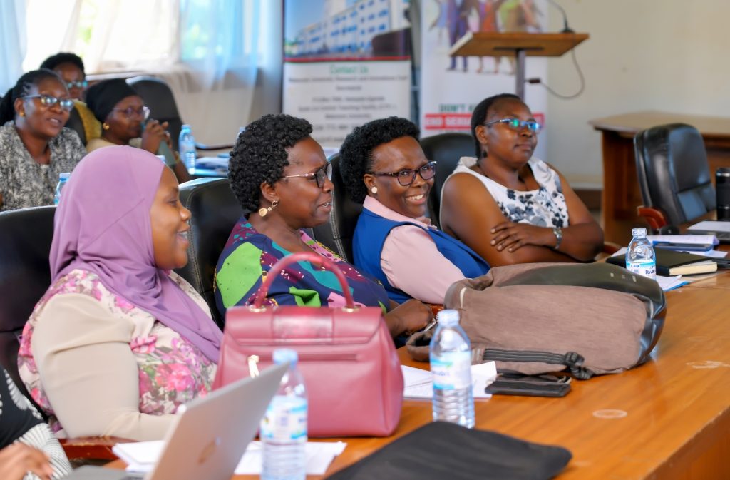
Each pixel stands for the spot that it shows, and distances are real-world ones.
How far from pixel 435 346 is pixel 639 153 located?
2663 millimetres

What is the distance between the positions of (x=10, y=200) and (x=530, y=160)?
7.18 feet

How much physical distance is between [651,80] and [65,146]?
4857 mm

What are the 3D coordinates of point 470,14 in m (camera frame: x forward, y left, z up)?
(6.56, -0.75, 1.59)

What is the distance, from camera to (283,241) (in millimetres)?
2311

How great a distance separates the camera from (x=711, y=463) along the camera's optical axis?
1.61m

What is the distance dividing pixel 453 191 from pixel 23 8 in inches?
122

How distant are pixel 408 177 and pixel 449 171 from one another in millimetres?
769

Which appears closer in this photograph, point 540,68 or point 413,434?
point 413,434

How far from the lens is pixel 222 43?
21.6 ft

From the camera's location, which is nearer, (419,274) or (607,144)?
(419,274)

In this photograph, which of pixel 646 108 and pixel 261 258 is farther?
pixel 646 108

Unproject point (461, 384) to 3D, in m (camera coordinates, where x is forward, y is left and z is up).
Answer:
(1.48, -0.15, -0.23)

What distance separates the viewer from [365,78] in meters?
6.84

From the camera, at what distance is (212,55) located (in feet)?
21.3

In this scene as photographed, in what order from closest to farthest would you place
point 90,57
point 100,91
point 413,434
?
point 413,434 → point 100,91 → point 90,57

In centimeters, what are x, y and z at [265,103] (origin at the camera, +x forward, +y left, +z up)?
(700, 75, 102)

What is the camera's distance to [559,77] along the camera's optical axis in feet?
25.2

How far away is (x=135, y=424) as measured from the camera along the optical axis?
163 cm

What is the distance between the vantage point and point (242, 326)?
4.78 feet

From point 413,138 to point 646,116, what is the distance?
417 cm

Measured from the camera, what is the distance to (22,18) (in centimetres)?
510

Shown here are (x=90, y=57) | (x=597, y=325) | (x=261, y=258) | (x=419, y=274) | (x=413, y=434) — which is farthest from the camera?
(x=90, y=57)
